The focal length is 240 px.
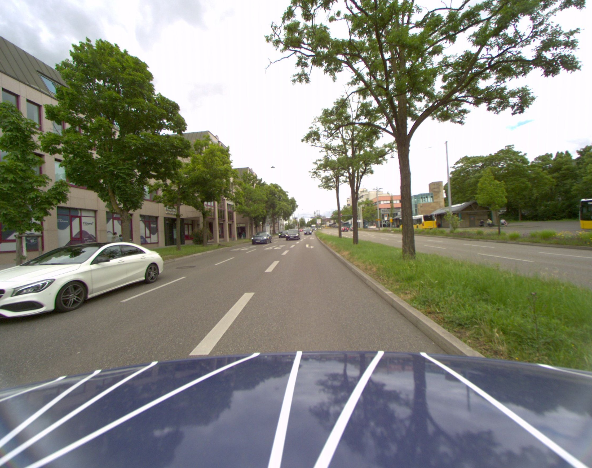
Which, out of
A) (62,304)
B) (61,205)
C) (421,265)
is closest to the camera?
(62,304)

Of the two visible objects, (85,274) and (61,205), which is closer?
(85,274)

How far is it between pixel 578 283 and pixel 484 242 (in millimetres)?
16182

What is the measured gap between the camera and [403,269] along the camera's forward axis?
23.2ft

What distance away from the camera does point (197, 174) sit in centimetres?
1960

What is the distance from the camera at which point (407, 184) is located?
847 centimetres

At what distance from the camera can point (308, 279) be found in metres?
7.94

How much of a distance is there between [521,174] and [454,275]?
46.7 m

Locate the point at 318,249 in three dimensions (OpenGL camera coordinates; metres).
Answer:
(1.82, -1.17, -18.77)

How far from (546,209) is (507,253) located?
5240 centimetres

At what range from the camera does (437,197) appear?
61.1m

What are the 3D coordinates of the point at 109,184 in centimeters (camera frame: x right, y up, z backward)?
(-923, 247, -1211)

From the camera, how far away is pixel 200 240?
90.1 feet

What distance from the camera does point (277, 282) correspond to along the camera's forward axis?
7.86 m

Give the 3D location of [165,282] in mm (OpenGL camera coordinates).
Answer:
(-4619, -1719, -8646)

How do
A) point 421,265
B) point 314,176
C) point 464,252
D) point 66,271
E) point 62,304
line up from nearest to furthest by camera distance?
point 62,304, point 66,271, point 421,265, point 464,252, point 314,176

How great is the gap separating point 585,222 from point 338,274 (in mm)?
26703

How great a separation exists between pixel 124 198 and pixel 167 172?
3147 mm

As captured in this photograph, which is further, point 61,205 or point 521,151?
point 521,151

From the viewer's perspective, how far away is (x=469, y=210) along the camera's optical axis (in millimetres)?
45079

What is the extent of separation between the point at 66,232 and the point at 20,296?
17.3m

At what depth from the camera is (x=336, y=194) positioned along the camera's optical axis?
26050 mm

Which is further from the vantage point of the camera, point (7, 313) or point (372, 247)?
point (372, 247)
